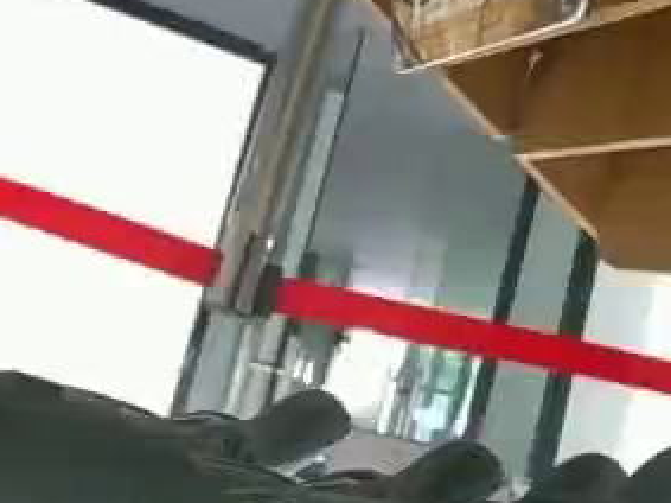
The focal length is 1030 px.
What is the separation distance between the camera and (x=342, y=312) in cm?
127.9

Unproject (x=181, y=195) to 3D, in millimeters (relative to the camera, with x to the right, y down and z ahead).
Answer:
(-421, -159, 2958)

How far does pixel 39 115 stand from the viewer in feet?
9.42

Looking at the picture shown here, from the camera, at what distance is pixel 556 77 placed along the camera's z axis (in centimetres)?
21.7

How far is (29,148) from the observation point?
9.408ft

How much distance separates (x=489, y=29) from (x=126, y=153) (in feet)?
9.30

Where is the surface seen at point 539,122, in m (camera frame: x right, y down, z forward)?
(0.044, -0.028, 0.216)

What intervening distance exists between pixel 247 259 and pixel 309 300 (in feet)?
0.30

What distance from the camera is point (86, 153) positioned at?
9.505 ft

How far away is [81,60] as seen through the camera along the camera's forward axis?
289.8cm

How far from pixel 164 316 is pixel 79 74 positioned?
2.382ft

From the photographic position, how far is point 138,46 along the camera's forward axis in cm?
293.6

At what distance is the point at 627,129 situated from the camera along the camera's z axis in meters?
0.19

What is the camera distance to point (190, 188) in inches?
116.62

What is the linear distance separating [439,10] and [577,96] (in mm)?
47

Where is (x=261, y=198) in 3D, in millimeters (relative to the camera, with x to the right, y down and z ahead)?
(-84, -65, 1253)
